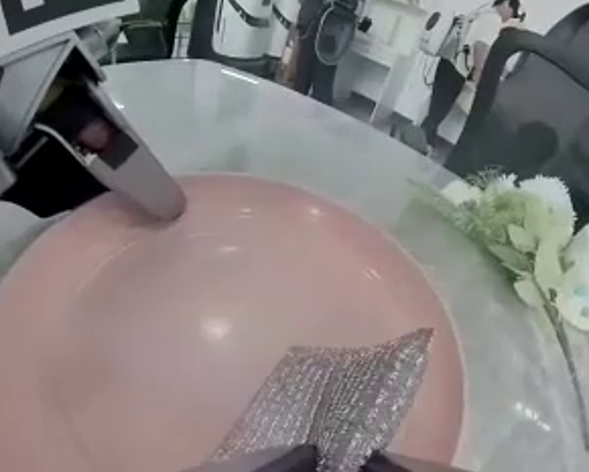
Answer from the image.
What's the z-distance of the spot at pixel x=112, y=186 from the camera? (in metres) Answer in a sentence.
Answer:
The depth of the spot at pixel x=112, y=186 is 0.167 m.
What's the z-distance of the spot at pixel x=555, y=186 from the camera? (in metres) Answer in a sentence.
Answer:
The depth of the spot at pixel x=555, y=186 is 0.280 m.
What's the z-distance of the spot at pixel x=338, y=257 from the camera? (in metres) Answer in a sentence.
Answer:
The depth of the spot at pixel x=338, y=257 is 0.230 m.
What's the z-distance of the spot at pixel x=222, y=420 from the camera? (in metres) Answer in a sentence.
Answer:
The depth of the spot at pixel x=222, y=420 is 0.131 m.
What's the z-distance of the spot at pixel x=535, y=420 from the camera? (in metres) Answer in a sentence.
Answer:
The depth of the spot at pixel x=535, y=420 is 0.159 m.
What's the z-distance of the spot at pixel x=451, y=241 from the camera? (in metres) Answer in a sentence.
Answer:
The depth of the spot at pixel x=451, y=241 is 0.313 m.
